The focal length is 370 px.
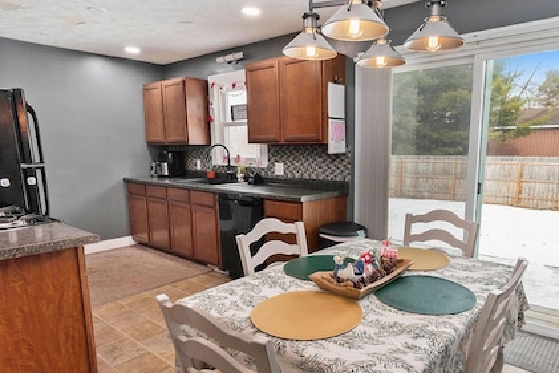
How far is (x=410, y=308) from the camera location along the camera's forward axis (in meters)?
1.27

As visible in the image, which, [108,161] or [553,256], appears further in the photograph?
[108,161]

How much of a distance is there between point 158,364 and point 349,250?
1.46 metres

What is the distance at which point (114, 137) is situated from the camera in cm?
534

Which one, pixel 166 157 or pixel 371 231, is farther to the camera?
pixel 166 157

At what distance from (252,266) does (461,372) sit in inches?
42.9

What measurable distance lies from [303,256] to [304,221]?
1.29m

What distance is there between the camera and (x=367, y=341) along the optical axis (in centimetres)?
108

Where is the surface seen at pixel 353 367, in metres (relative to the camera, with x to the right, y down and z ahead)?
(0.20, 0.48, 0.95)

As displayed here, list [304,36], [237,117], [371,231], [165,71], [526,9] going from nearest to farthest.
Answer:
[304,36] → [526,9] → [371,231] → [237,117] → [165,71]

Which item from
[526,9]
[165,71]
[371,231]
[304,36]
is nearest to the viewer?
[304,36]

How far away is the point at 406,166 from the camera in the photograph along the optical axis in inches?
126

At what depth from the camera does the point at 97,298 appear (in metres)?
3.61

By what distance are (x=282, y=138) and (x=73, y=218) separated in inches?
117

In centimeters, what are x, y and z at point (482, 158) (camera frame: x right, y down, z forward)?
(155, -21, 268)

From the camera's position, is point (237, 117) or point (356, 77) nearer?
point (356, 77)

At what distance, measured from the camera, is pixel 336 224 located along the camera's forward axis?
3.38 meters

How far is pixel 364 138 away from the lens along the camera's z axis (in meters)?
3.36

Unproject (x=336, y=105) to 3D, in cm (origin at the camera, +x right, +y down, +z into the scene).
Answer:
(54, -74, 344)

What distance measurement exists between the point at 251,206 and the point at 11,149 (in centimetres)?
181

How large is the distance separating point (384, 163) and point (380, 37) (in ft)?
5.56

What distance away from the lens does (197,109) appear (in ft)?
16.1

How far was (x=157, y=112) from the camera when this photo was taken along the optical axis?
5325mm
